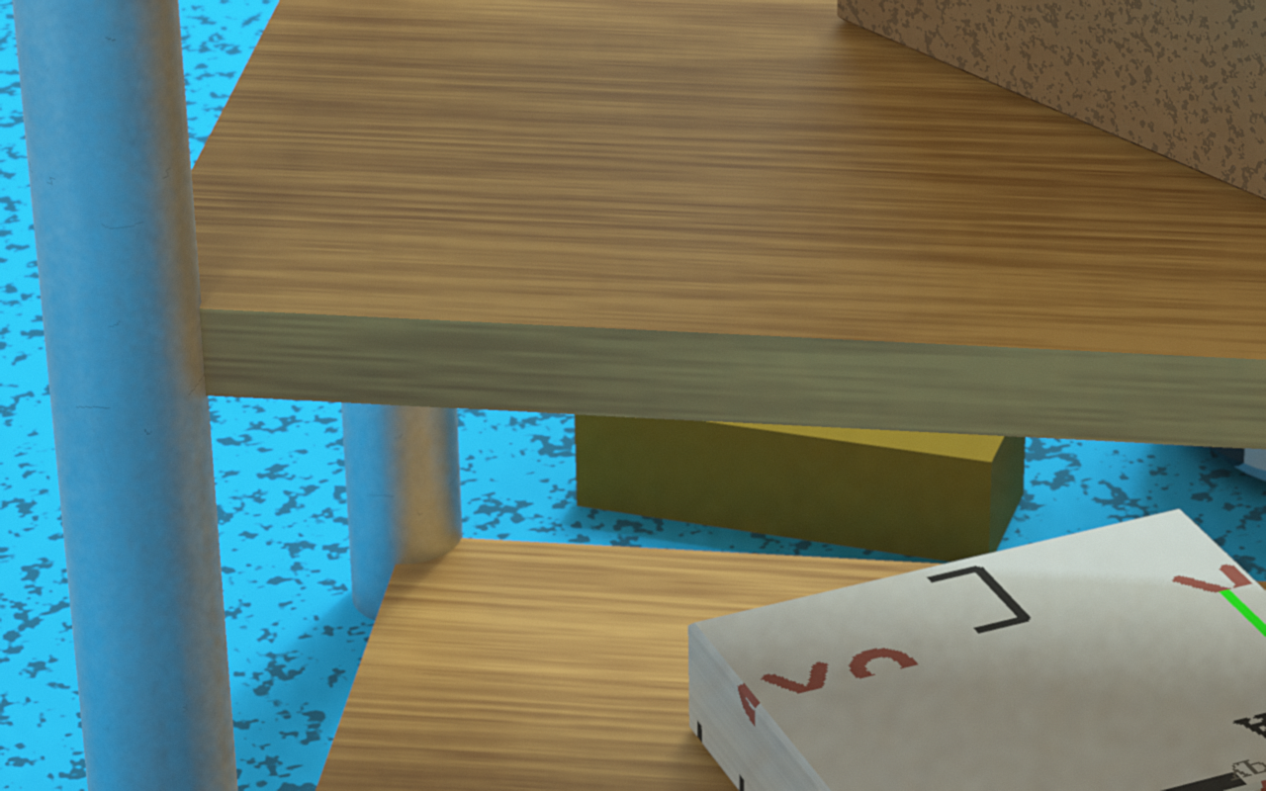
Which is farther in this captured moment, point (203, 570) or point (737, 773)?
point (737, 773)

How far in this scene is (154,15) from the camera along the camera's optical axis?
0.491 metres

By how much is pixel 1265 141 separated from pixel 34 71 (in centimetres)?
15.6

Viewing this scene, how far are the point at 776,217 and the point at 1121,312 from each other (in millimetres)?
50

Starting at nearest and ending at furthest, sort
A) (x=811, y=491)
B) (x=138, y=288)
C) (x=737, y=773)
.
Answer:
(x=138, y=288) < (x=737, y=773) < (x=811, y=491)

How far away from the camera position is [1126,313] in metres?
0.510

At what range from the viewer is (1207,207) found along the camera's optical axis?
535 mm

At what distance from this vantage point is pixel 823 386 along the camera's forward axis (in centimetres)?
50.9

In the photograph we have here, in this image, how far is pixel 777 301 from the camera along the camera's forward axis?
1.687 feet

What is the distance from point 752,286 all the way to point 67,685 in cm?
22.4

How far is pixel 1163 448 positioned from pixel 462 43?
0.748ft

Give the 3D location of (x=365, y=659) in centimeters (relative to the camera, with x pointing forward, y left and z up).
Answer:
(68.6, 4.4, -4.3)

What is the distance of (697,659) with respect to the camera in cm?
65.5

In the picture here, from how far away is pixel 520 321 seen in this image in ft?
1.675

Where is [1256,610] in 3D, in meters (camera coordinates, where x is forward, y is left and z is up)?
(0.656, -0.098, -0.034)

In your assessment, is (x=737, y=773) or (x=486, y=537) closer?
(x=737, y=773)

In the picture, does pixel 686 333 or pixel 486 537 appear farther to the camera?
pixel 486 537

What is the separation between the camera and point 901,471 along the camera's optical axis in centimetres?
72.8

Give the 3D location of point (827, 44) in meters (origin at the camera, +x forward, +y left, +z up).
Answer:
(0.581, -0.027, 0.049)

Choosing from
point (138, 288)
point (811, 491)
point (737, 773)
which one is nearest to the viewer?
point (138, 288)

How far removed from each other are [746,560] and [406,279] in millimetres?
201

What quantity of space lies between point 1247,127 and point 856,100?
0.191 ft

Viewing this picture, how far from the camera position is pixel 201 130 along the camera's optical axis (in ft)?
2.936
